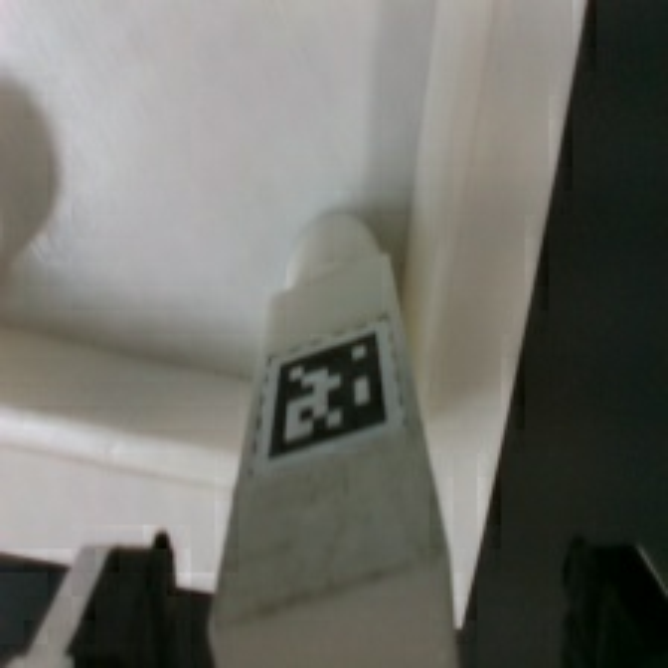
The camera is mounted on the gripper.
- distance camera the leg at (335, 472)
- 2.7 in.
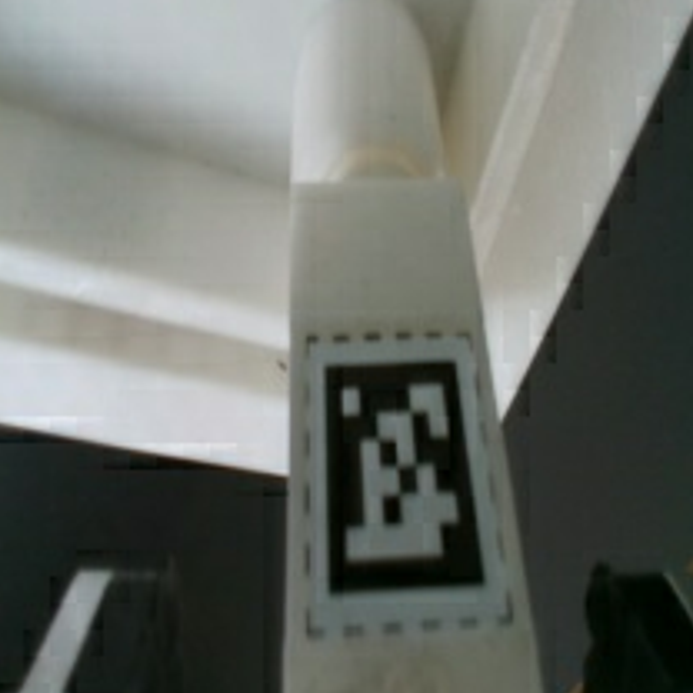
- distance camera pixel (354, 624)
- 2.6 in.
